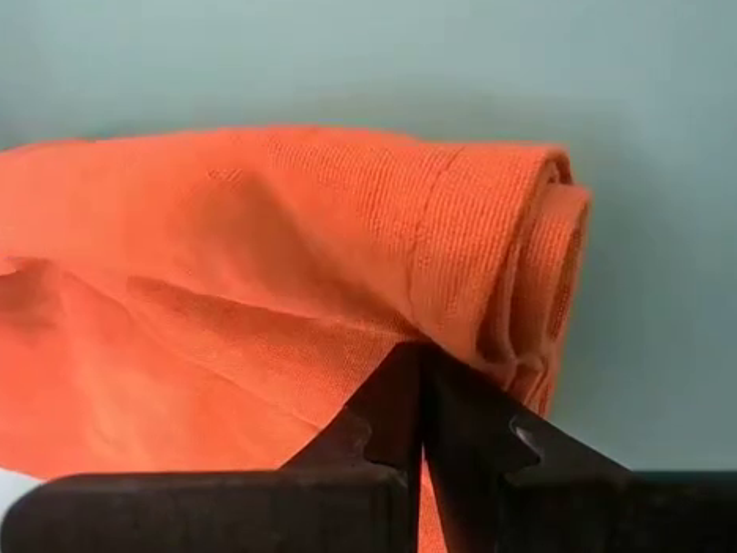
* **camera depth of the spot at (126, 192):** 124 mm
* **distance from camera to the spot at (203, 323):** 129 mm
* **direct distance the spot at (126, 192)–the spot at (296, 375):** 61 mm
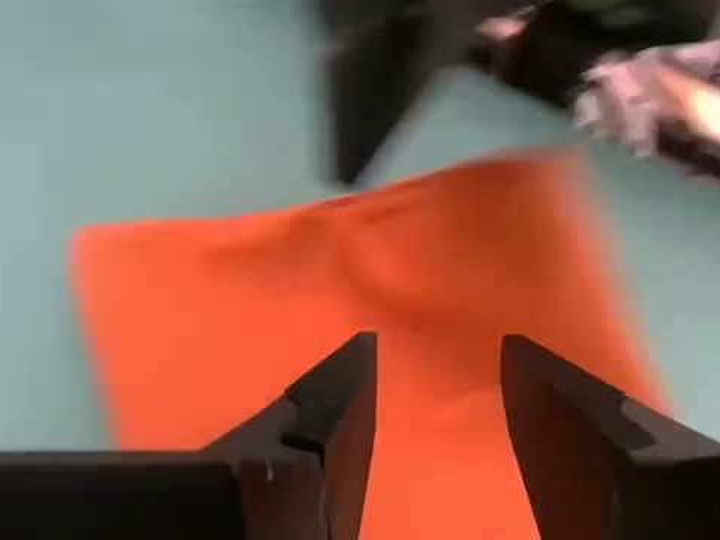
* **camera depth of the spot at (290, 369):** 225 mm
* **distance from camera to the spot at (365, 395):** 85 mm
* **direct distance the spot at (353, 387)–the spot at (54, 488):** 47 mm
